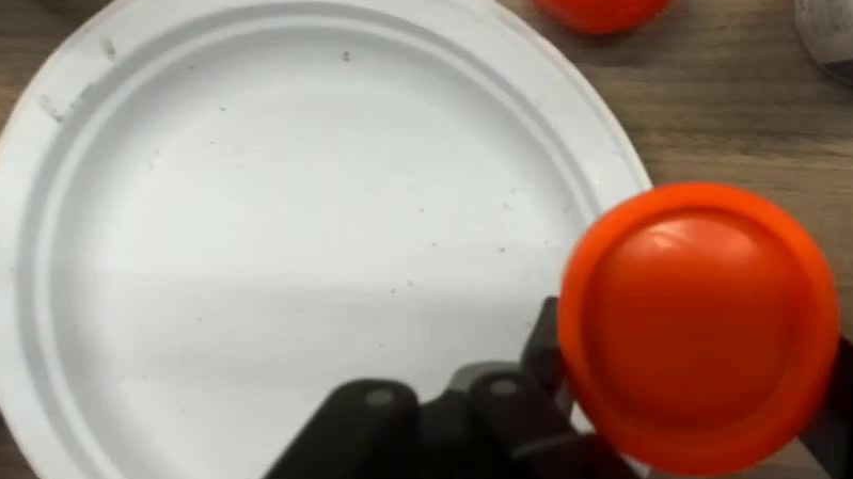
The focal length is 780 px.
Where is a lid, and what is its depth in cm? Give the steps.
Location: (697, 328)
Opposite edges: (698, 182), (698, 476)
Size in pixels = 476 − 182 = 294 px
True size ≈ 5.5 cm
Depth = focal length × true size / size in pixels = 780 × 5.5 / 294 = 14.6 cm
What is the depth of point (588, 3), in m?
0.194
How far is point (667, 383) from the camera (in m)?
0.148
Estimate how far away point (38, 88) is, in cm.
23.1
